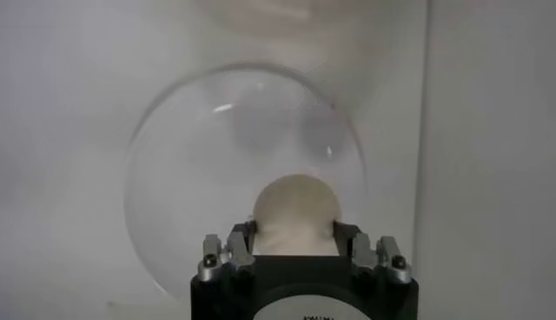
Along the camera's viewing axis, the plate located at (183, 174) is 33.7cm out.
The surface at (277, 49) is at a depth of 34.6cm.
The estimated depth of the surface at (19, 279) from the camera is 30.2cm.
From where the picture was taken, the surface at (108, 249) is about 32.1cm away.
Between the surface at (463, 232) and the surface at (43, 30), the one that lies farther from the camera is the surface at (463, 232).
